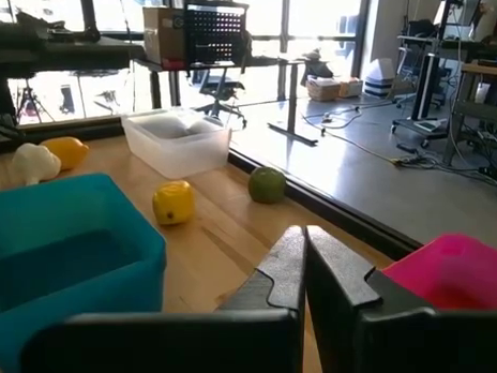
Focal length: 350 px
> The garlic bulb located at x=35, y=164 — depth, in centimetres? Answer in JSON.
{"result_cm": 48.4}
> How wide should I open the fingers to get around the green fruit, in centimetres? Answer in JSON.
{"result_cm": 4.9}
> So how far is the green fruit located at x=268, y=180 from the garlic bulb located at x=35, y=164, in centimetres? Answer in JSON.
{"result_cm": 32.9}
> Estimate the camera's range to the green fruit. In centimetres, please. Answer in JSON.
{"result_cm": 46.4}
